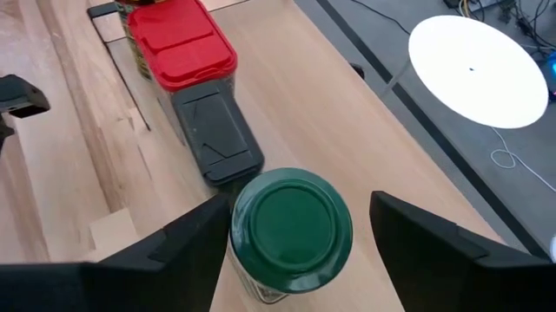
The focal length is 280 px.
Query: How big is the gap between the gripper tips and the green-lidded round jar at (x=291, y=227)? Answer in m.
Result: 0.013
